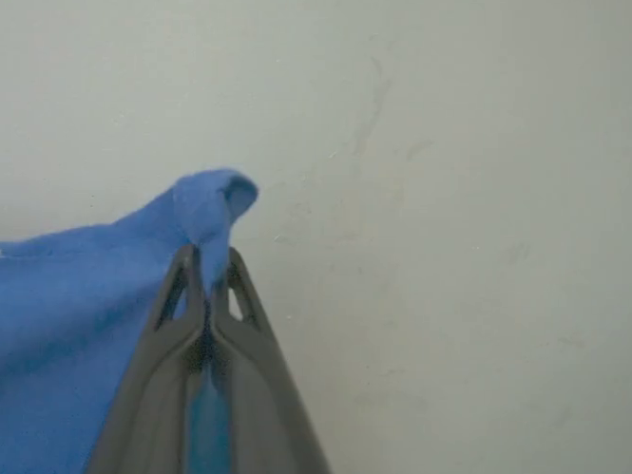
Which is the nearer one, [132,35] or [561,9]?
[132,35]

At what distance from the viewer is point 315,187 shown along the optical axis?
25.8cm

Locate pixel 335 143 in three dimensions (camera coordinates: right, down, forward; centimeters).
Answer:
(0.9, -4.8, 24.6)

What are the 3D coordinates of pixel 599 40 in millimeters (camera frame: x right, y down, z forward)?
(123, -87, 234)

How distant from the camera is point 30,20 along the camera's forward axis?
0.589 feet

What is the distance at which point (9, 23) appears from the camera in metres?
0.179

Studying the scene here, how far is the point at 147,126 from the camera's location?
22.0cm

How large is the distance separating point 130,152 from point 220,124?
48 millimetres

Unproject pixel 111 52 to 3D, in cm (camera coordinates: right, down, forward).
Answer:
(-9.1, -8.4, 19.6)

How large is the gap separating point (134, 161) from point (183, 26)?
0.227 ft

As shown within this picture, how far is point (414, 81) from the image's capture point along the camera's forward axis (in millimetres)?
235

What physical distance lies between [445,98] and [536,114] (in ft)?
0.150

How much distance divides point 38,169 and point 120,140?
0.173 feet

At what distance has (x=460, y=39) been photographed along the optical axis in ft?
0.744

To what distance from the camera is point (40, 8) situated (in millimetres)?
177

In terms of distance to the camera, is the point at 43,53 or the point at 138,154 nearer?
the point at 43,53

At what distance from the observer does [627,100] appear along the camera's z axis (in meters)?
0.252

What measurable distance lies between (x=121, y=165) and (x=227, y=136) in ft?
0.187

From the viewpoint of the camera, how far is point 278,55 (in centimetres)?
21.2

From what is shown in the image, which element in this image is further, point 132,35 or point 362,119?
point 362,119

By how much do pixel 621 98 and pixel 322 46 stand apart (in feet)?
0.474
